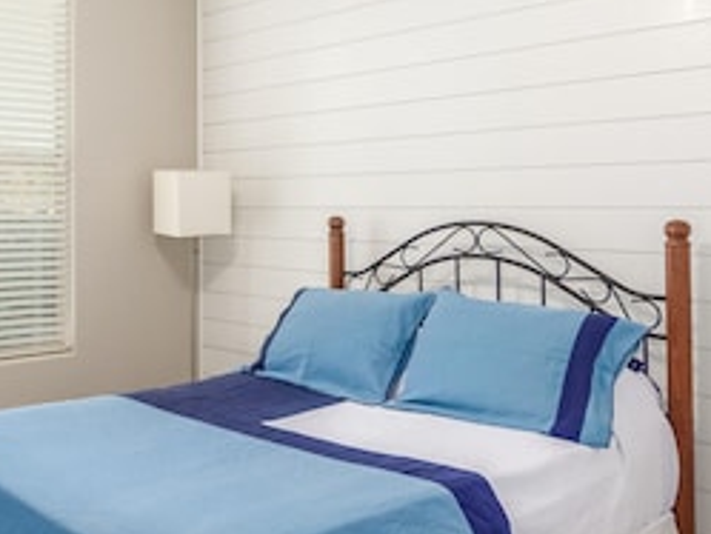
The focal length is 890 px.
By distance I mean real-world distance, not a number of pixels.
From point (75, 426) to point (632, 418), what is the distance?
1663 mm

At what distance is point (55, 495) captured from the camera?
6.84 ft

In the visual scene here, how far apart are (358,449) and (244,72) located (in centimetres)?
257

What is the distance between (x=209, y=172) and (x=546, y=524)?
2.50m

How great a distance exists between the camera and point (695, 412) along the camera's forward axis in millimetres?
3297

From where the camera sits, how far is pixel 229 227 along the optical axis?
4.56 m

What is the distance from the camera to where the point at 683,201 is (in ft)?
10.7

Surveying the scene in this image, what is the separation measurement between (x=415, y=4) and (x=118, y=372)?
229 centimetres

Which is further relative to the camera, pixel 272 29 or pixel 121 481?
pixel 272 29

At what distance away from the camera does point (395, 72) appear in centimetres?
397

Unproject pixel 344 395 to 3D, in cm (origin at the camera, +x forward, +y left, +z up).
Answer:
(327, 6, -45)

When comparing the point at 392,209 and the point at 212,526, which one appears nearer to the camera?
the point at 212,526

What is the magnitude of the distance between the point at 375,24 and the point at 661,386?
1858mm

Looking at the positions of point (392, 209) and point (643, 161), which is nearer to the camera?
point (643, 161)

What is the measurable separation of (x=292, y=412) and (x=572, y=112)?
1.51 metres

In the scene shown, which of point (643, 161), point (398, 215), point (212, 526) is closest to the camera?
point (212, 526)

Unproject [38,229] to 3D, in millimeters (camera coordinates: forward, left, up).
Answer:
(4122, 1531, 174)

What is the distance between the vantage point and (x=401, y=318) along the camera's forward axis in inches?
133

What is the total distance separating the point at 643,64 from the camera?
3312mm

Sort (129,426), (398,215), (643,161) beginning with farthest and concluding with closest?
(398,215), (643,161), (129,426)

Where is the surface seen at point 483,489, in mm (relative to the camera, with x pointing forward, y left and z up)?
(2373, -289, -539)

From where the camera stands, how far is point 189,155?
4.79 meters

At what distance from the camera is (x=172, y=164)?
15.4ft
